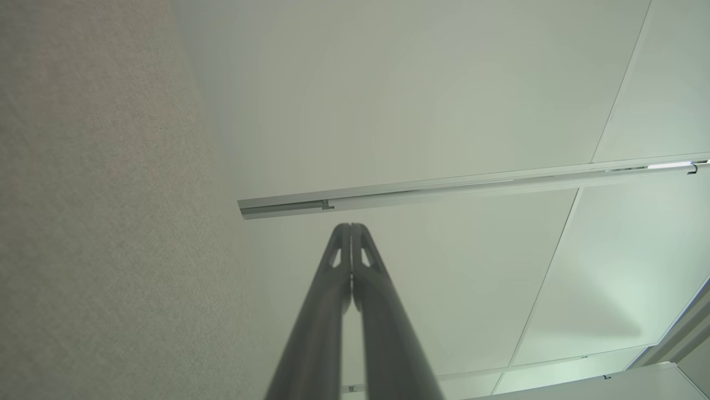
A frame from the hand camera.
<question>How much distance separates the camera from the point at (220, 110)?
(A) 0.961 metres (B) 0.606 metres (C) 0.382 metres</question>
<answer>B</answer>
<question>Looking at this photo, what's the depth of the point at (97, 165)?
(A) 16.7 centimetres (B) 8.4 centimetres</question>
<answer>A</answer>
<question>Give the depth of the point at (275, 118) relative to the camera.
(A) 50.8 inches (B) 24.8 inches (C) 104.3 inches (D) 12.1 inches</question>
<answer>B</answer>
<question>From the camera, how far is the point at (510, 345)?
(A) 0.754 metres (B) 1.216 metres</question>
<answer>B</answer>
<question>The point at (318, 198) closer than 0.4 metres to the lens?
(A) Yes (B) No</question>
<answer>B</answer>
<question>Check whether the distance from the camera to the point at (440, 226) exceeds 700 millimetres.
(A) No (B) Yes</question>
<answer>B</answer>
